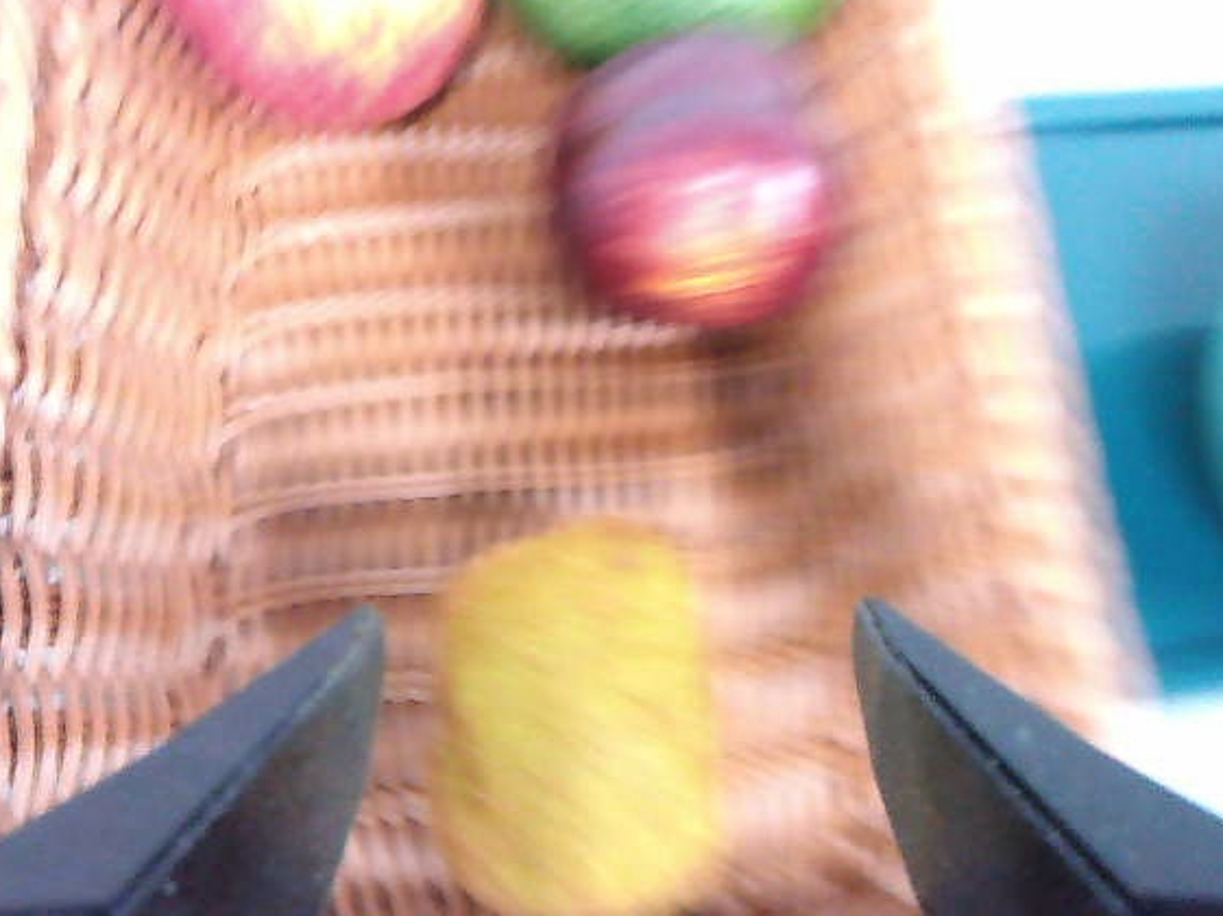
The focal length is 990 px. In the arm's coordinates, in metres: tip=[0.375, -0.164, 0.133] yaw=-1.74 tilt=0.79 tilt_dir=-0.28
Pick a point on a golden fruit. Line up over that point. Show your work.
Golden fruit: at (574, 722)
Spot straight below the gripper: (599, 687)
Offset right in the picture ≈ -0.004 m
Offset up in the picture ≈ -0.006 m
Picture right, in the arm's axes = (cos(yaw), sin(yaw)) = (cos(-1.74), sin(-1.74)) = (-0.168, -0.986)
Picture up, in the arm's axes = (-sin(yaw), cos(yaw)) = (0.986, -0.168)
Move = offset right × picture right + offset up × picture up = -0.004 × (-0.168, -0.986) + (-0.006) × (0.986, -0.168) = (-0.005, 0.005) m
Target = tip + move = (0.375, -0.164) + (-0.005, 0.005) = (0.370, -0.159) m
Length of the move = √((-0.005)² + 0.005²) = 0.007 m
Lined up already (within 0.02 m)? 0.007 < 0.02, so yes
